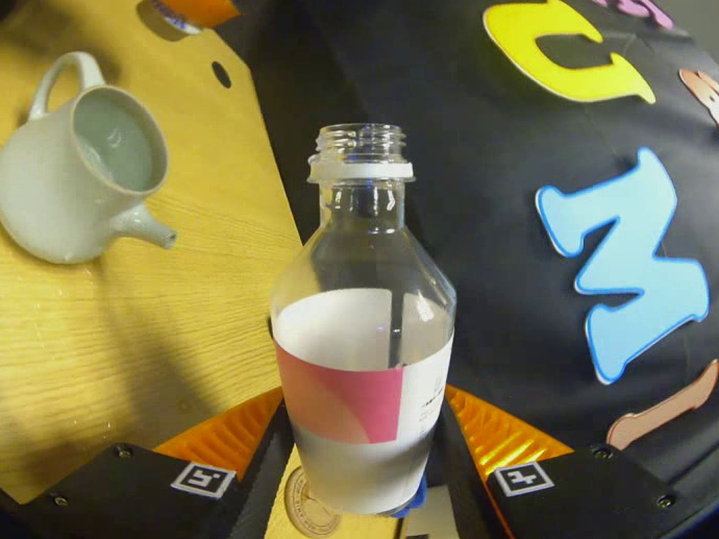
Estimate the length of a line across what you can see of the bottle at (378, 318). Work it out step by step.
Physical size ≈ 5.0 cm
Opposite edges: (271, 318), (453, 318)
Apparent size = 453 - 271 = 182 px
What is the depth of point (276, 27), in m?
0.452
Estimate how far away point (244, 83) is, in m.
0.513
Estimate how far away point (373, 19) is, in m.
0.455
